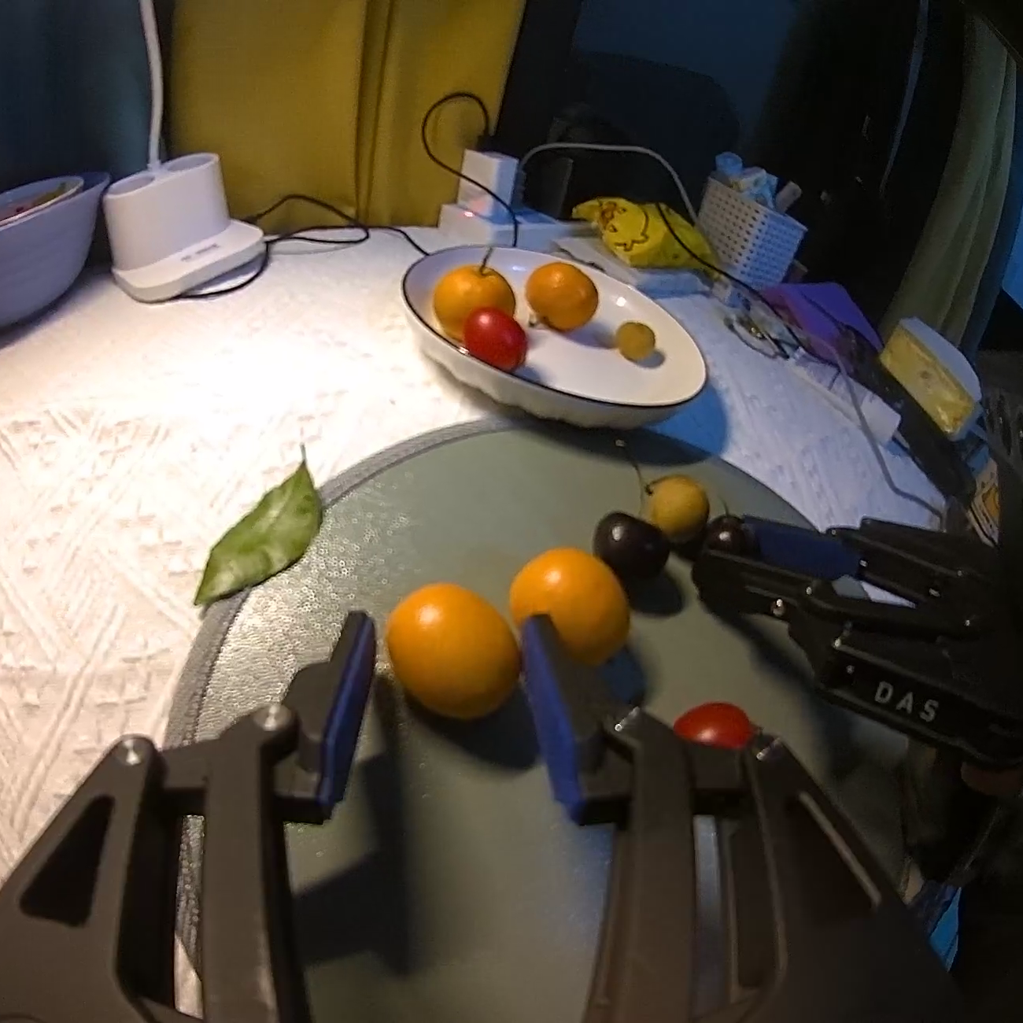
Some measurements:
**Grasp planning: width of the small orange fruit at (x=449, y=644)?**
3.6 cm

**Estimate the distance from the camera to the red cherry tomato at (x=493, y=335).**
21.0 cm

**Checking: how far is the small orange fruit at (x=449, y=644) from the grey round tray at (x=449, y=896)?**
7.0 cm

